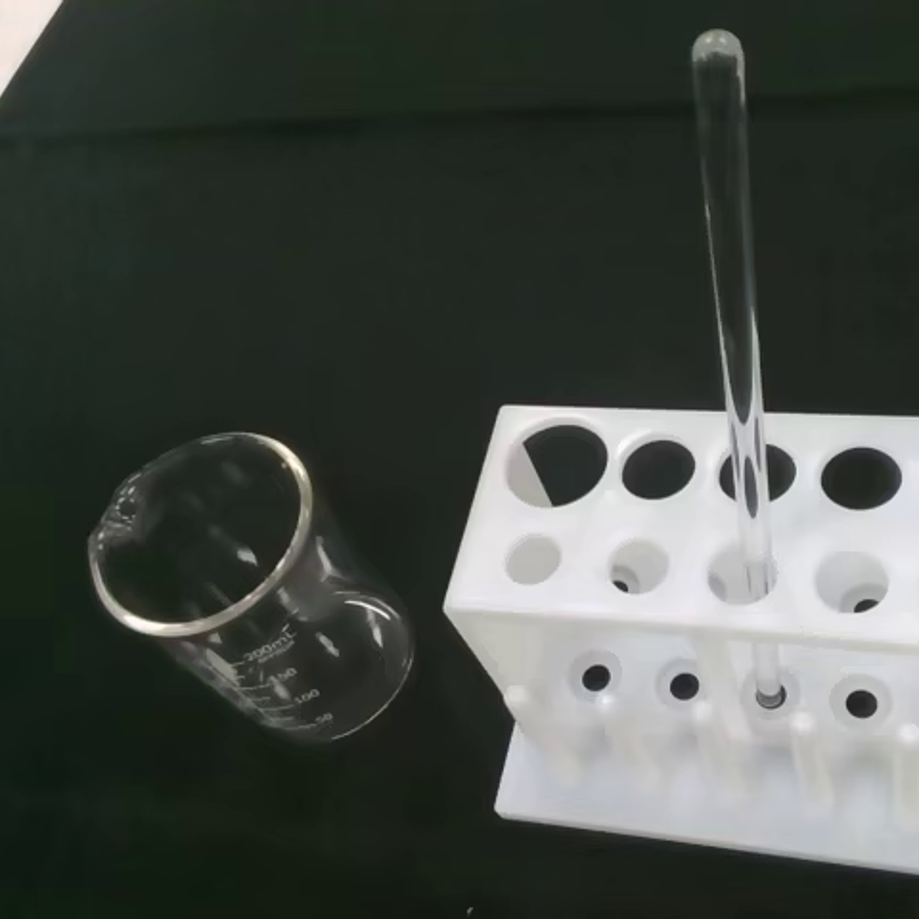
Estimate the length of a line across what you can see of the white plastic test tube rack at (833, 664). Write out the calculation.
True size ≈ 13.1 cm
Endpoints: (828, 861), (841, 419)
Apparent size = sqrt((841 - 828)^2 + (861 - 419)^2) = 442 px
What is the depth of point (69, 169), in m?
0.619
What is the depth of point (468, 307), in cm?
50.7
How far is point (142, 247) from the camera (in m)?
0.572
